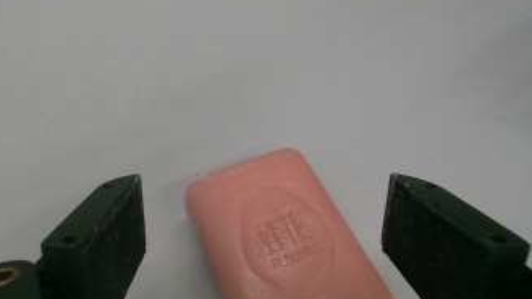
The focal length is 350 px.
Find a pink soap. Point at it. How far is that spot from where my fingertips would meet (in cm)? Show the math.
Where the fingertips would meet: at (258, 199), depth ≈ 11.4 cm
Pink soap: at (308, 293), depth ≈ 11.7 cm
Forward = object depth − fingertip depth = 11.7 − 11.4 = 0.3 cm
Right of the fingertips ≈ 1.7 cm
Down from the fingertips ≈ 3.2 cm
Distance = √(forward² + right² + down²) = √(0.3² + 1.7² + 3.2²) = 3.6 cm
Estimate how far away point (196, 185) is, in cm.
13.9
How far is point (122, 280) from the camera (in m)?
0.082
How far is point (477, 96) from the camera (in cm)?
20.9
